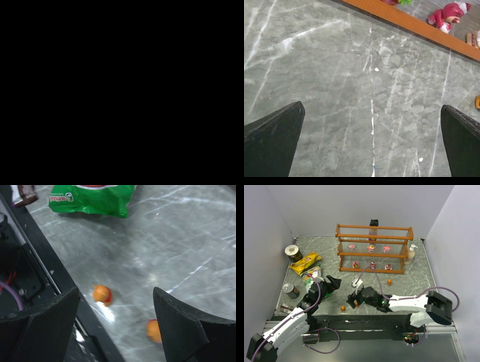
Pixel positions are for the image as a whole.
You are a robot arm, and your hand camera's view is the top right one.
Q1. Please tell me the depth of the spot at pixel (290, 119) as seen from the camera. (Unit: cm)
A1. About 13.3 cm.

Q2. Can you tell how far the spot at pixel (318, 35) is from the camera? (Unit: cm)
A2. About 28.9 cm.

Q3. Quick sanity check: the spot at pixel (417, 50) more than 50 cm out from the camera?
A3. No.

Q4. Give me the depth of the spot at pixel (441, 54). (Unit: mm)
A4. About 426 mm.

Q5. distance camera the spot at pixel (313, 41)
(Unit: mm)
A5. About 284 mm.

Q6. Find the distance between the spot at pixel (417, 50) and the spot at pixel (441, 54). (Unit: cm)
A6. About 6.5 cm.

